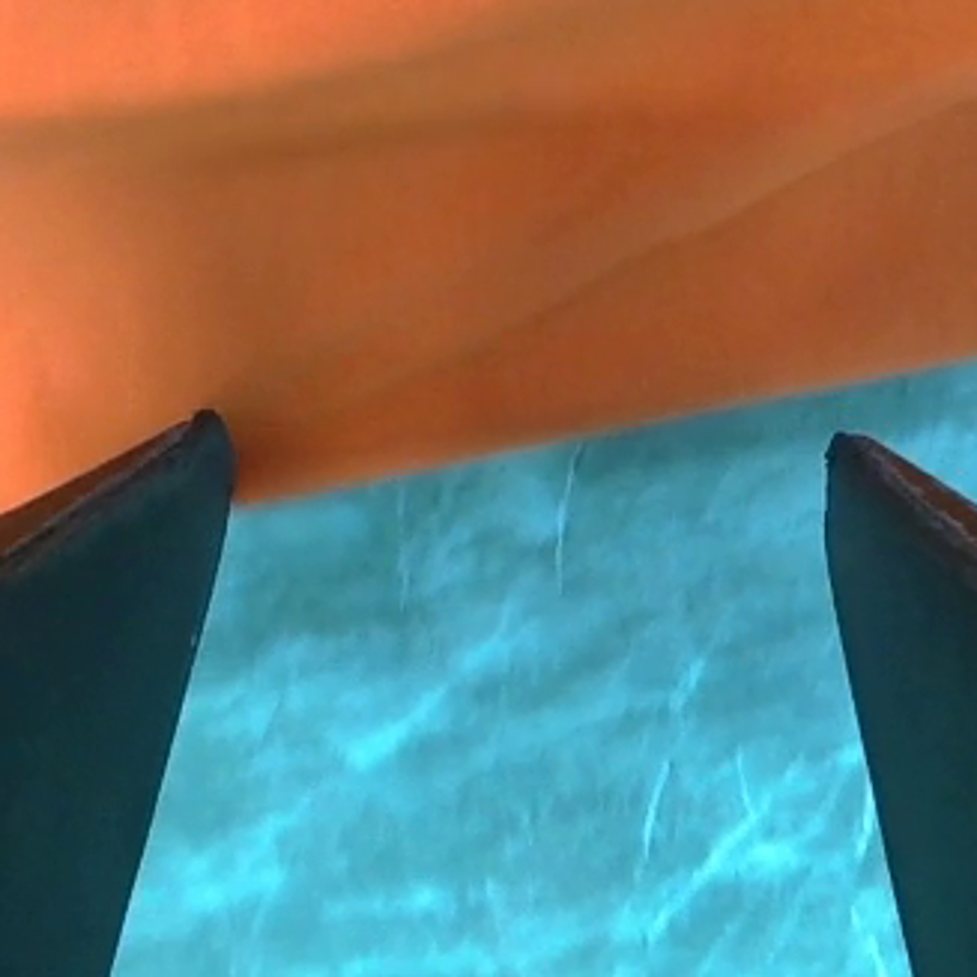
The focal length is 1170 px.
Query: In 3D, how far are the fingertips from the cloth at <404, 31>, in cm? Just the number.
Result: 5.5
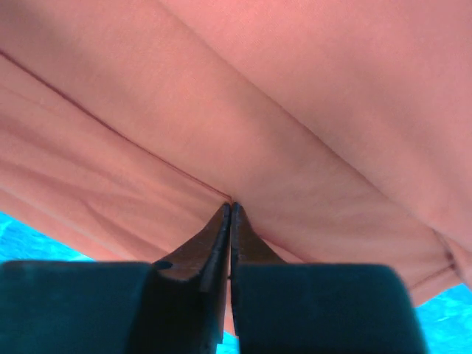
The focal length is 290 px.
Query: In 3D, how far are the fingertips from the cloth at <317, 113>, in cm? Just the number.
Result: 6.4
